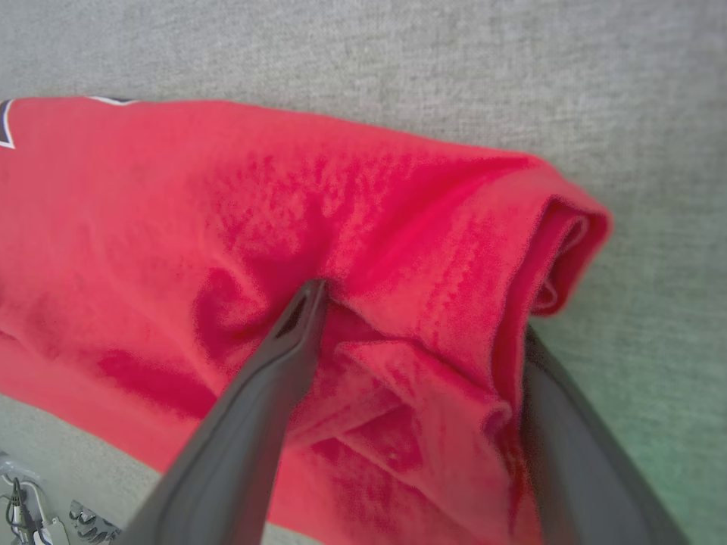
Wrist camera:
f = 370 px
**Question:** Where along the depth axis is the spot at pixel <566, 160>, counting from the camera? [meters]
**Answer:** approx. 0.08 m

**Question:** What depth does the camera see the spot at pixel <223, 101> at? [meters]
**Answer:** approx. 0.11 m

**Question:** For this image, determine the depth of the spot at pixel <440, 275>. [meters]
**Answer:** approx. 0.08 m

**Question:** How far is the spot at pixel <614, 299> from where the picture was taken? [meters]
**Answer:** approx. 0.08 m

**Question:** Depth reading at the spot at pixel <725, 234>? [meters]
**Answer:** approx. 0.07 m

**Question:** how far away is the spot at pixel <714, 354> from the camera in this shot
[meters]
**Answer:** approx. 0.07 m

